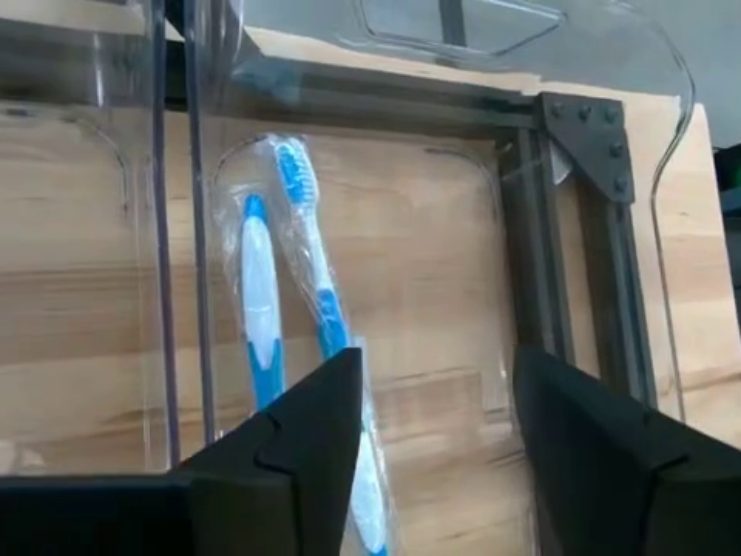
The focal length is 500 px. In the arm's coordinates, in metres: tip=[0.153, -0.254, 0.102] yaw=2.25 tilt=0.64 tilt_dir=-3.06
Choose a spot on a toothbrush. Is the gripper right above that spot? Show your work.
Toothbrush: pixel (298, 176)
Where the gripper would land: (320, 358)
Gap right in the picture ≈ -0.014 m
Gap up in the picture ≈ 0.075 m
Picture right, in the arm's axes = (cos(yaw), sin(yaw)) = (cos(2.25), sin(2.25)) = (-0.628, 0.778)
Picture up, in the arm's axes = (-sin(yaw), cos(yaw)) = (-0.778, -0.628)
Move = gap right × picture right + gap up × picture up = -0.014 × (-0.628, 0.778) + 0.075 × (-0.778, -0.628) = (-0.050, -0.058) m
Goal = tip + move = (0.153, -0.254) + (-0.050, -0.058) = (0.103, -0.312) m
Length of the move = √((-0.050)² + (-0.058)²) = 0.077 m
Lined up (within 0.02 m)? 0.077 ≥ 0.02, so no
